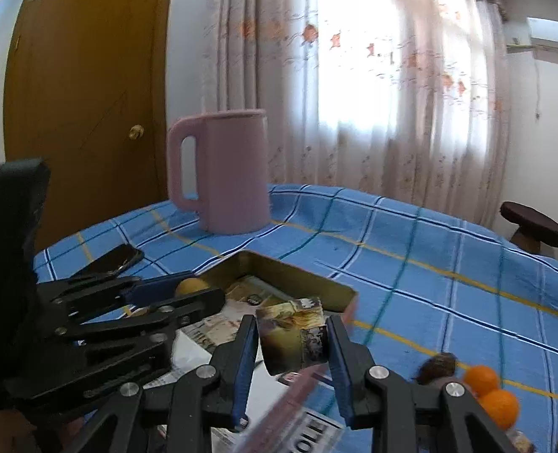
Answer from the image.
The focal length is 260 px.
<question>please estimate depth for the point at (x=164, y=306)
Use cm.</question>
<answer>Approximately 12.8 centimetres.</answer>
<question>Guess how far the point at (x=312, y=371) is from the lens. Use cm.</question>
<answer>Somewhere near 16.2 centimetres.</answer>
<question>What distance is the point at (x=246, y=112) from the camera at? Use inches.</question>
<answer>15.2 inches or so.</answer>
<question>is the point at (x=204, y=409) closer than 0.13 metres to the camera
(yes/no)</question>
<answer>Yes</answer>
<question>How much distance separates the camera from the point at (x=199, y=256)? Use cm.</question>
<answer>37.1 centimetres or so.</answer>
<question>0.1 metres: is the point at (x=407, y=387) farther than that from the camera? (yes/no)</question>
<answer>No</answer>
